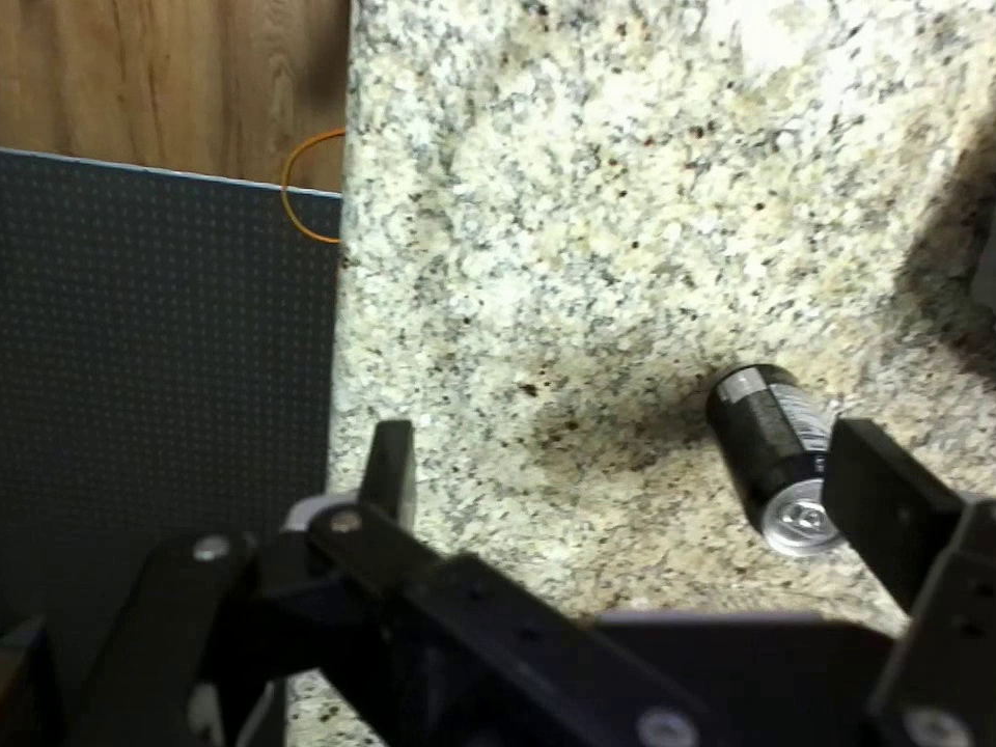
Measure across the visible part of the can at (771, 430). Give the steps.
Actual size: about 12.3 cm
Opposite edges: (745, 365), (820, 552)
Apparent size = sqrt((820 - 745)^2 + (552 - 365)^2) = 201 px
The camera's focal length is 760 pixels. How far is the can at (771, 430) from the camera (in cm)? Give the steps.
Distance from the camera = focal length * actual size / apparent size = 760 * 12.3 / 201 = 46.5 cm
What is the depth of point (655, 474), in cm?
54.6
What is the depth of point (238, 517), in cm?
160.6
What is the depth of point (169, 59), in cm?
114.1
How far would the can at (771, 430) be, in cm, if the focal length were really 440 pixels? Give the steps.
Distance from the camera = focal length * actual size / apparent size = 440 * 12.3 / 201 = 26.9 cm
